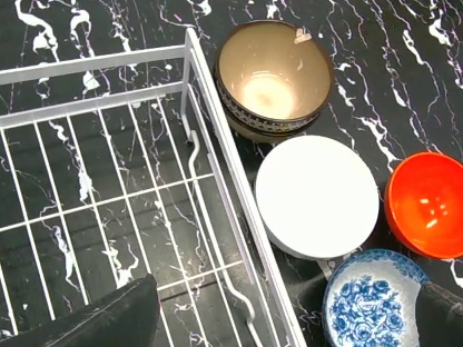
Suppose the red bowl seen at (435,206) gets flicked horizontally so it leaves the picture as soon as possible. Does it go left or right?
Right.
Of the two sideways gaps around the blue-floral bowl seen at (373,288), is the gap to the left border the smaller one?
No.
Moving sideways at a steady speed, the red bowl seen at (435,206) would exit the picture slowest by heading which way, right or left?
Left.
Is the claim 'the blue-floral bowl seen at (373,288) is not on the left side of the photo' correct?
Yes.
